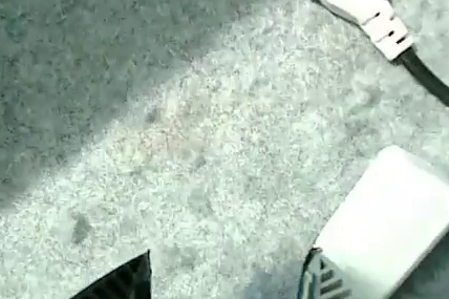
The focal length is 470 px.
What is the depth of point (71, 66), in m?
0.183
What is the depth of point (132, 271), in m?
0.125
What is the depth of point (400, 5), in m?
0.153
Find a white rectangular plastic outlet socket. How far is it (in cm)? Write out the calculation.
Position in the image: (392, 219)
Edges: (354, 188), (427, 252)
Size in pixels = sqrt((427 - 354)**2 + (252 - 188)**2) = 97 px
True size ~ 2.7 cm
Distance = focal length * true size / size in pixels = 470 * 2.7 / 97 = 13.1 cm
